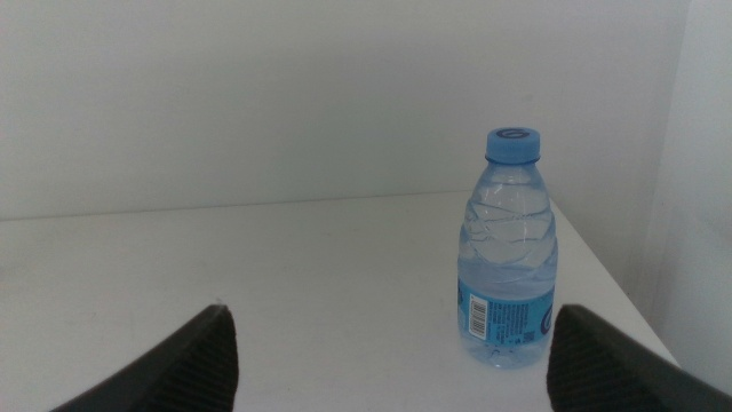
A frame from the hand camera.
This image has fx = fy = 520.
Q1. What depth would a depth sensor at the camera report for the spot at pixel (82,330)?
A1. 421 mm

Q2. Find the distance between the spot at pixel (201,163) and the camera.
A2. 632 mm

Q3. I'd like to know the distance between the spot at pixel (264,313) and the spot at pixel (677,315).
A3. 488 mm

Q4. distance from camera to the spot at pixel (427,333)?
A4. 402 mm

Q5. Estimate how far from the lens the spot at pixel (264,313) is.
A5. 435 mm

Q6. Are the camera and the spot at pixel (677,315) separated by more than 1300 mm? Yes or no?
A6. No

Q7. Is it more than 1000 mm from the camera to the spot at pixel (111,89)? Yes or no?
A7. No

